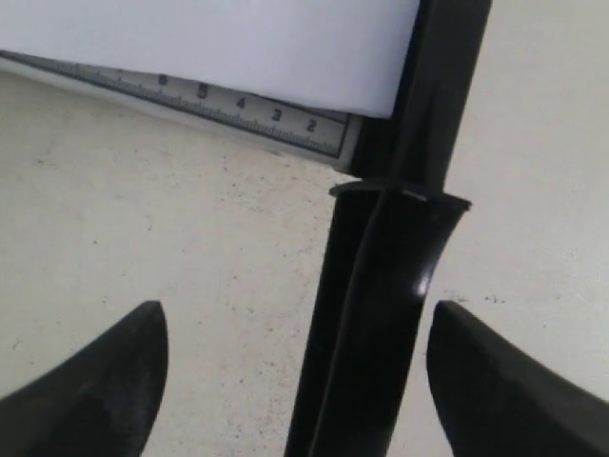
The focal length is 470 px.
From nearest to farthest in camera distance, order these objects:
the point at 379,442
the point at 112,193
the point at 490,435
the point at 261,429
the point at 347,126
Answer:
the point at 490,435 < the point at 379,442 < the point at 347,126 < the point at 112,193 < the point at 261,429

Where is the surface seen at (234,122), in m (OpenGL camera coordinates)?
(-0.018, 0.023, -0.126)

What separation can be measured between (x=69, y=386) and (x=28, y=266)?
95mm

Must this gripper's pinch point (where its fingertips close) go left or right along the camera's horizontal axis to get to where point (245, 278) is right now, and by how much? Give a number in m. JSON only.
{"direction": "left", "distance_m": 0.020}

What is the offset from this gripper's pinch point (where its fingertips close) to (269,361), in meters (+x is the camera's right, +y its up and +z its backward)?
(-0.012, -0.026, -0.056)

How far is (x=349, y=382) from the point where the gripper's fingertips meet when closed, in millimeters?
19

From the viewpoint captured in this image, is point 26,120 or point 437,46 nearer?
point 437,46

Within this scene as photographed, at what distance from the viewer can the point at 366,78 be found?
12.5 cm

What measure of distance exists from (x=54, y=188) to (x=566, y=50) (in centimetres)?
19.5

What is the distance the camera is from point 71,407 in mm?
71

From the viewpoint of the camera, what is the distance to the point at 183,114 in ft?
0.40

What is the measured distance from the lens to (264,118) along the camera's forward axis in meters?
0.13

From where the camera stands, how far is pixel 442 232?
105 millimetres

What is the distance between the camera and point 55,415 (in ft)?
0.23

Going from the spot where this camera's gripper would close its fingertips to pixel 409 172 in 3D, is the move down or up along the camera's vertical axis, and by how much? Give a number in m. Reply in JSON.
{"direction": "up", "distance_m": 0.040}

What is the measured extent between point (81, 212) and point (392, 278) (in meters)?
0.11

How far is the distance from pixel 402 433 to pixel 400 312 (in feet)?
0.36

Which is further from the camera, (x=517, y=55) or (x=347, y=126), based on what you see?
(x=517, y=55)

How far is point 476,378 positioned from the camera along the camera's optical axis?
94mm

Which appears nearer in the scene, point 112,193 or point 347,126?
point 347,126

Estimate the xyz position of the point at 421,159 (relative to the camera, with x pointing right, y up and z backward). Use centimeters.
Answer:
(2.8, 1.2, -11.1)

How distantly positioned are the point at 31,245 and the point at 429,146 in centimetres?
13.0

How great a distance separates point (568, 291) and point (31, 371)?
0.21 meters

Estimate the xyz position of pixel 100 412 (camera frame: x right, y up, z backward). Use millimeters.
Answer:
(-34, -35, -81)

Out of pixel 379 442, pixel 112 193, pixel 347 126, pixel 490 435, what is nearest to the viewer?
pixel 490 435

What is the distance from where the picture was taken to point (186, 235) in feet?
0.54

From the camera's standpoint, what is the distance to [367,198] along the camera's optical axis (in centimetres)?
11.7
